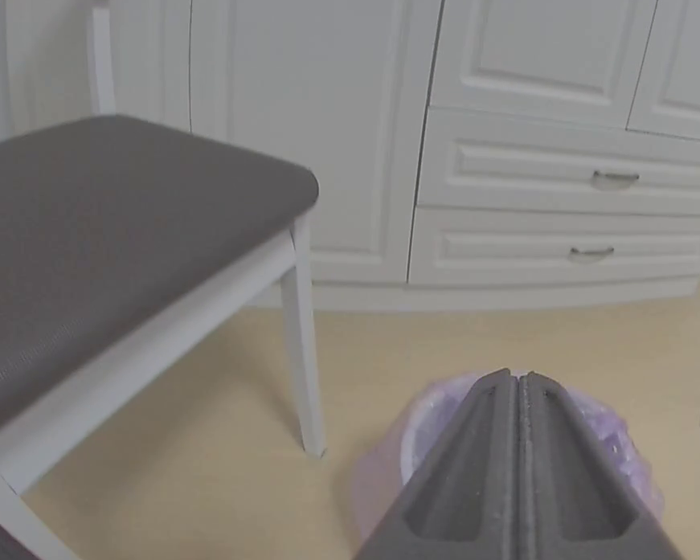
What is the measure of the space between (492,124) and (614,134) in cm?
25.4

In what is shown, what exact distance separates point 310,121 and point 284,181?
0.333 metres

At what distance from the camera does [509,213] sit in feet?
2.490

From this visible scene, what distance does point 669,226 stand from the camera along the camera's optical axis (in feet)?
2.484

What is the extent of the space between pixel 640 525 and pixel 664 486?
0.710 meters

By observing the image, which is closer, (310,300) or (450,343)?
(310,300)

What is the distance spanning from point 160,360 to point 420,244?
575mm

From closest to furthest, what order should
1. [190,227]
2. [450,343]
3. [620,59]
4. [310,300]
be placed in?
1. [190,227]
2. [310,300]
3. [620,59]
4. [450,343]

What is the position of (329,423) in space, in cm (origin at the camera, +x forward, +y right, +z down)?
(70.8, -4.0, 23.1)

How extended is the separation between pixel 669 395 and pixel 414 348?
51.6 centimetres

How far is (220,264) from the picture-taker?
1.058ft

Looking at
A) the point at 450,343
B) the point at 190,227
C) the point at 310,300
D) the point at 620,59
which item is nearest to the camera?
the point at 190,227

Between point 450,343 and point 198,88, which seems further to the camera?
point 450,343

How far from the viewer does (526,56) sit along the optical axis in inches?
22.84

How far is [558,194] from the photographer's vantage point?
727mm

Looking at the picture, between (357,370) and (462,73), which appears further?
(357,370)

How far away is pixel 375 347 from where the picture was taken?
0.847m

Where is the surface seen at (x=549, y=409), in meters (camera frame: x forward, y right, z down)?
(0.081, 0.039, 0.029)

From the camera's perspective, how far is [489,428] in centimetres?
8.0

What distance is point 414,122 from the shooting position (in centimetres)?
66.8

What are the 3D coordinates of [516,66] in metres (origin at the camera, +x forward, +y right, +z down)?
(0.592, 0.261, -0.353)

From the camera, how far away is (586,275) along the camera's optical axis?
33.27 inches

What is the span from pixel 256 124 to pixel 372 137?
0.197m
